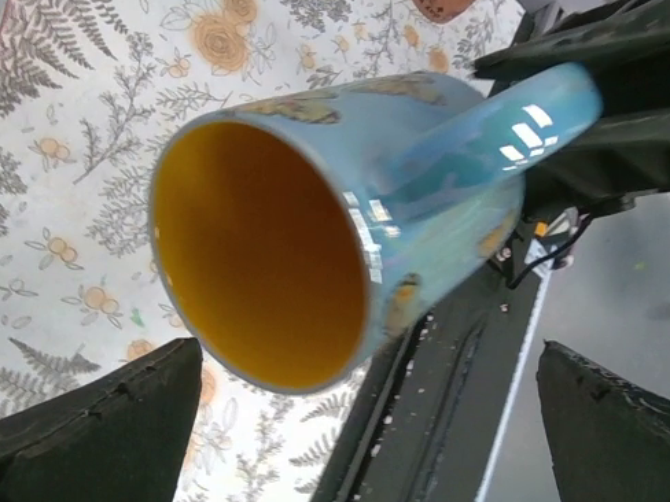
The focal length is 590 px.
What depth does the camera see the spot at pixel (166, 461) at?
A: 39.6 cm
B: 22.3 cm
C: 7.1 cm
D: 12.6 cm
D
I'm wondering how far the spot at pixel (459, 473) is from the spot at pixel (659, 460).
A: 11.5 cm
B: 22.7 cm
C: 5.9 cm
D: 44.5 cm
D
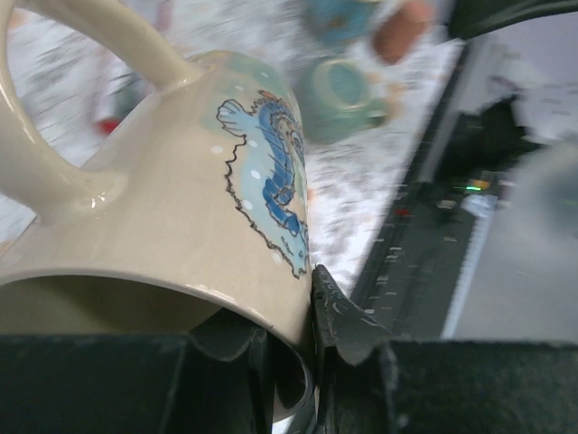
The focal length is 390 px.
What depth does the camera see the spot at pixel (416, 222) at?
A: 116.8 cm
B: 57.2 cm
B
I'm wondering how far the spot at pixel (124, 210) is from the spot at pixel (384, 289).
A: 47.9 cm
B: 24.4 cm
A
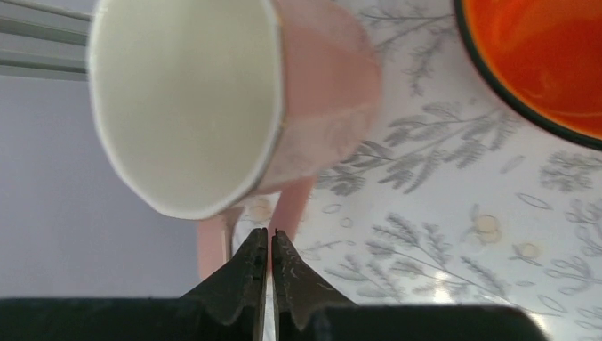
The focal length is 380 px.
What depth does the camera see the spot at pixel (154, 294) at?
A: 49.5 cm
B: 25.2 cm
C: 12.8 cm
B
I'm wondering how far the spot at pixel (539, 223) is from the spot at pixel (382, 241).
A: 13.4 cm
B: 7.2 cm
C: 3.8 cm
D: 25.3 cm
B
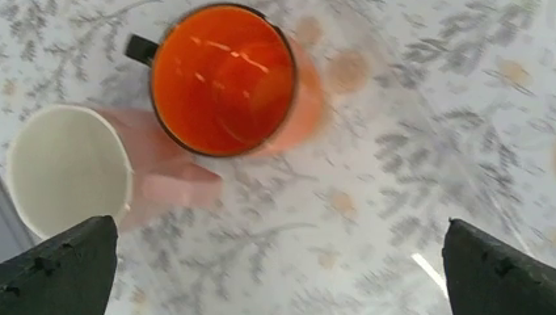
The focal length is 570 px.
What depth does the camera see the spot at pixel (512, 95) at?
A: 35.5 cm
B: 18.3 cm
A
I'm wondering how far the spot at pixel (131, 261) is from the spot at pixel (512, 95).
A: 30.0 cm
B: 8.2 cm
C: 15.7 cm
A
